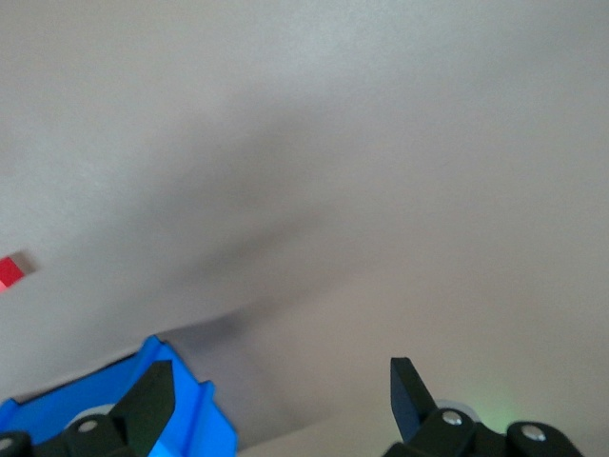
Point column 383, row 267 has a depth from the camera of 52.6 cm.
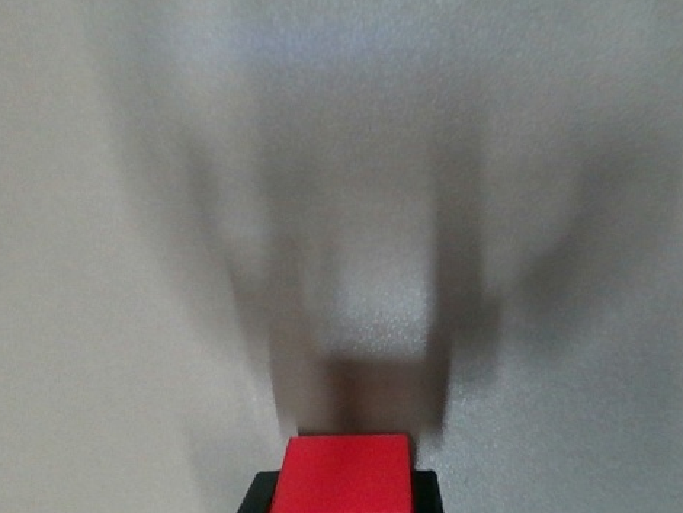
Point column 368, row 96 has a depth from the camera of 13.8 cm.
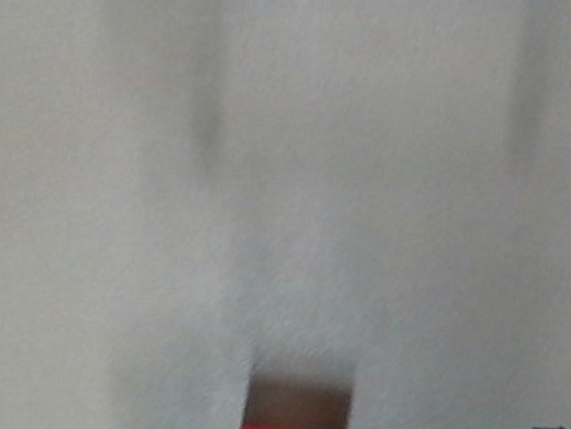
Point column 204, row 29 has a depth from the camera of 21.6 cm.
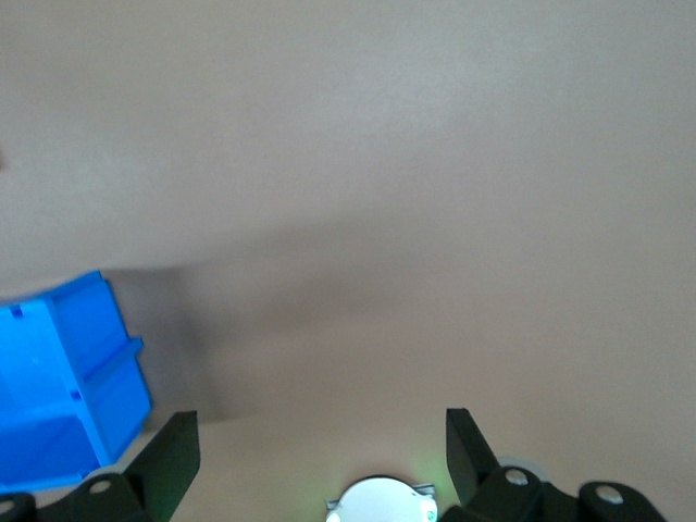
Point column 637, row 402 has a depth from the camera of 65.9 cm.
